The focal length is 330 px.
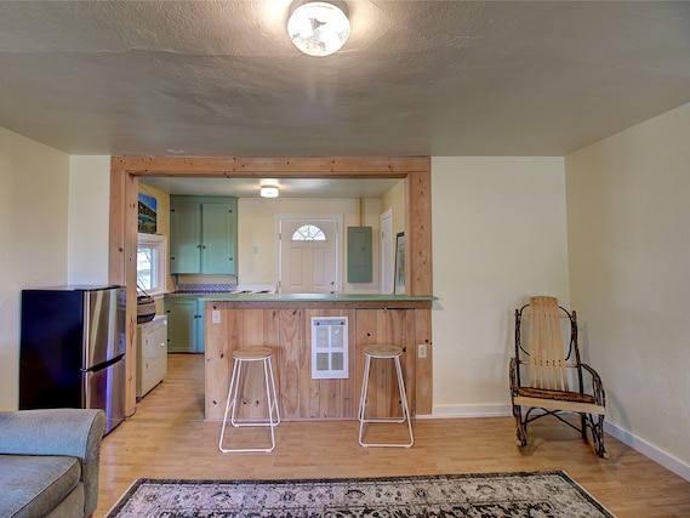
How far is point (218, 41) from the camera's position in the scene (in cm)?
135

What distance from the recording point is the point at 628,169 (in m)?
2.47

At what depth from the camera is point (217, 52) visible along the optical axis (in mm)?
1418

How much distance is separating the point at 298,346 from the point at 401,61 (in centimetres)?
225

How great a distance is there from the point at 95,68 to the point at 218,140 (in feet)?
3.21

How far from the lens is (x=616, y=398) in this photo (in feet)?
8.55

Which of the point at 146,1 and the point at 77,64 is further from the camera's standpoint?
the point at 77,64

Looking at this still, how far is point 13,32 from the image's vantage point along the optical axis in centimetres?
125

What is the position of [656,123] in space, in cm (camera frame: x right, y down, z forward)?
(205, -90, 227)

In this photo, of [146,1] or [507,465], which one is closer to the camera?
[146,1]

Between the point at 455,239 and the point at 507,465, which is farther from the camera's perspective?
the point at 455,239

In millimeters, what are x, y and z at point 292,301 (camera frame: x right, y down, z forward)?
(-458, 368, 2819)

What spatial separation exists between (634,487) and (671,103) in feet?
7.60

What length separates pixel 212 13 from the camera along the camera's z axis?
3.93 ft

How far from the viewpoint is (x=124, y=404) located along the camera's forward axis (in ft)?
8.96

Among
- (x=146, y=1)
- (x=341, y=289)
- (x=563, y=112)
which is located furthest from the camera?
(x=341, y=289)

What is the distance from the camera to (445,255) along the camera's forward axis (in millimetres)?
3012

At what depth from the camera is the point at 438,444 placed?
2.50 m

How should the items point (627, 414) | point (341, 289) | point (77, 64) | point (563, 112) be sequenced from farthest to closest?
point (341, 289), point (627, 414), point (563, 112), point (77, 64)

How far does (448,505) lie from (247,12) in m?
2.54

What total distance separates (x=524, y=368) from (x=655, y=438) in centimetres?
90

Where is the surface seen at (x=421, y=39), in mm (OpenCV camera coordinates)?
(312, -907, 1372)

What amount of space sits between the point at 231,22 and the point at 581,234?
3.05 m
